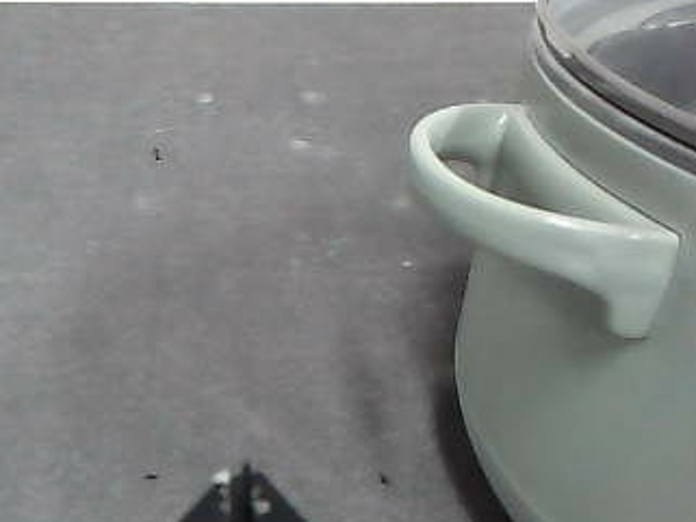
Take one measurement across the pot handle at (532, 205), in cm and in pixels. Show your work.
Real size: about 6.9 cm
Endpoints: (426, 117), (658, 309)
Size in the image = sqrt((658 - 426)^2 + (309 - 117)^2) = 301 px
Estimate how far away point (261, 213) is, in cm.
45.4
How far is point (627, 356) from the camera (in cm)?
20.9
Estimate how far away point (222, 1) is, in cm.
74.1
